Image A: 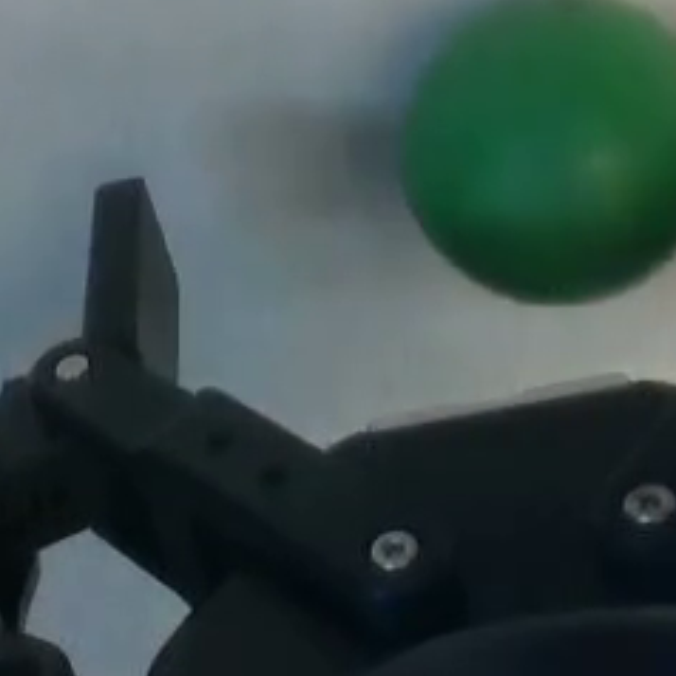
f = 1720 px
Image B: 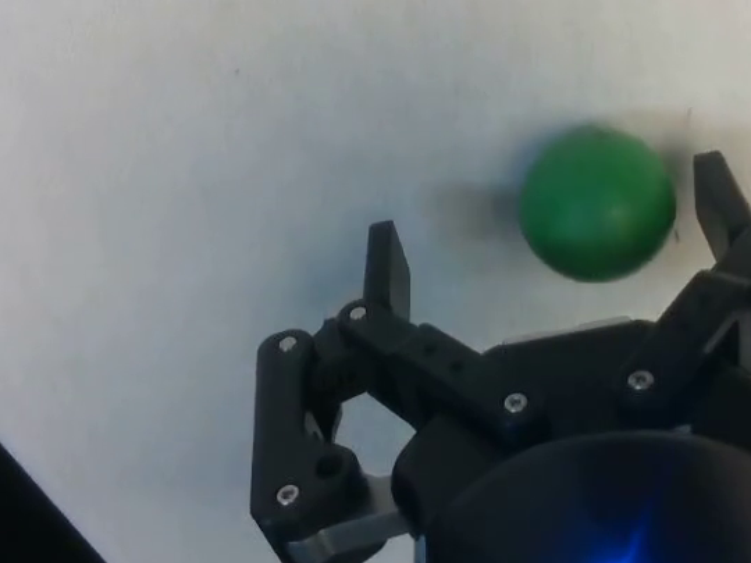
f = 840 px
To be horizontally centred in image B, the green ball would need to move left.
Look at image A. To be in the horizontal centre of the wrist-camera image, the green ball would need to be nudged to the left.
